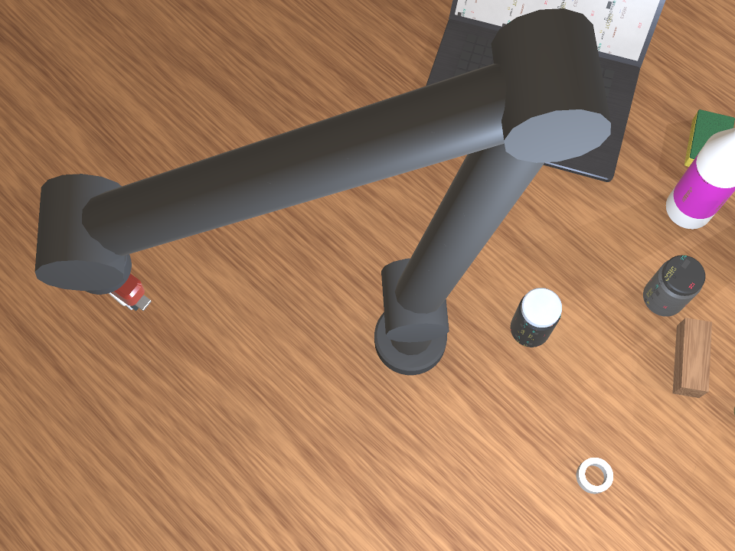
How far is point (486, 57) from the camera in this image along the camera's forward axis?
1550mm

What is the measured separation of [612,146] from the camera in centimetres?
148.7

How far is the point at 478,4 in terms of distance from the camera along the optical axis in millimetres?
1552

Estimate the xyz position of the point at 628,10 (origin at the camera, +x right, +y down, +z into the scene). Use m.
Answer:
(0.439, -0.446, 1.491)

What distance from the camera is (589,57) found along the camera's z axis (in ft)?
2.269

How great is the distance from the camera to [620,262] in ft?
4.680

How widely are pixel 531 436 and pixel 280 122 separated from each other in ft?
2.203

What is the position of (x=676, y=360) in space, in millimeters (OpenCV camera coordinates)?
(474, 130, 1359)

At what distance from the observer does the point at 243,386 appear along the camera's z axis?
136.2 centimetres

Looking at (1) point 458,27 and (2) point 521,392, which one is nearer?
(2) point 521,392

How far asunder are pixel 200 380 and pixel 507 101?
0.818 metres

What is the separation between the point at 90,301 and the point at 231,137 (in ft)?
1.187

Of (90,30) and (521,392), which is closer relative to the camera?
(521,392)

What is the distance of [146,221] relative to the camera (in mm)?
832

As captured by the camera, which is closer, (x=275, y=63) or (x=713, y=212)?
(x=713, y=212)

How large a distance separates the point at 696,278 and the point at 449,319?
1.221 feet

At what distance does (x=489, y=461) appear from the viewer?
1317mm

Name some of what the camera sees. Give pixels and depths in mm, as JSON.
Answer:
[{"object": "jar", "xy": [536, 317], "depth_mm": 1276}]
